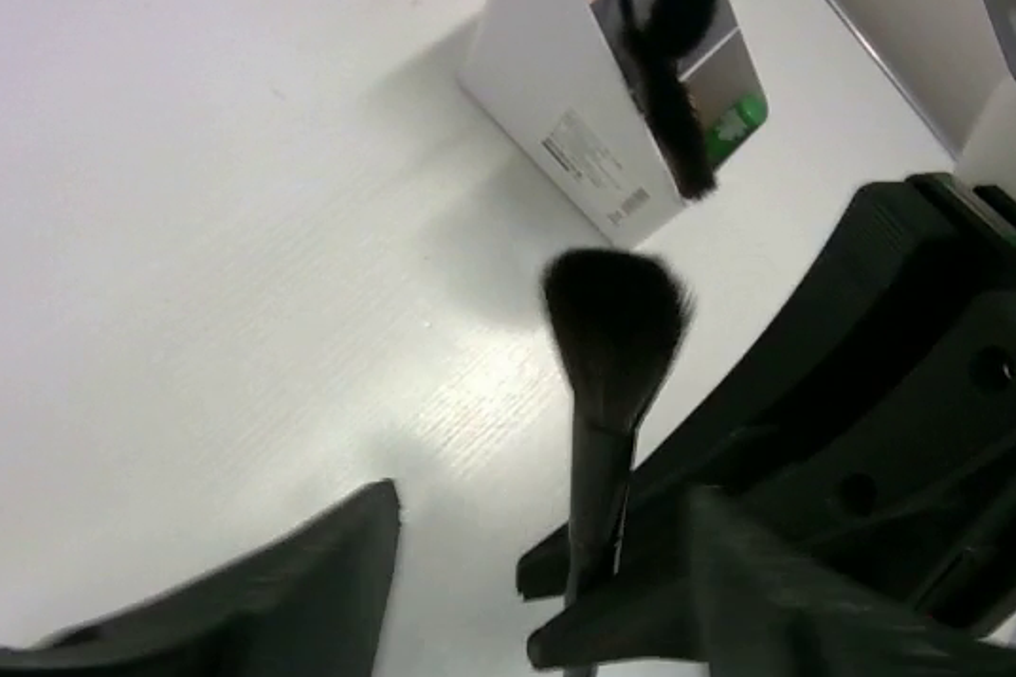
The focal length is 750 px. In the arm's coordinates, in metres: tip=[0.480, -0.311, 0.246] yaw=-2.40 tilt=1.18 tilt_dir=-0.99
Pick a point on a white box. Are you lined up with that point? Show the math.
White box: pixel (569, 93)
Going straight down, the gripper lands at: (391, 570)
Offset right in the picture ~ 0.064 m
Offset up in the picture ~ 0.229 m
Picture right, in the arm's axes = (cos(yaw), sin(yaw)) = (cos(-2.40), sin(-2.40)) = (-0.737, -0.675)
Picture up, in the arm's axes = (-sin(yaw), cos(yaw)) = (0.675, -0.737)
Move = offset right * picture right + offset up * picture up = 0.064 * (-0.737, -0.675) + 0.229 * (0.675, -0.737) = (0.107, -0.212) m
New position = tip + move = (0.480, -0.311) + (0.107, -0.212) = (0.587, -0.523) m
Length of the move = sqrt(0.107**2 + (-0.212)**2) = 0.237 m
Lined up (within 0.02 m)? 0.237 >= 0.02, so no
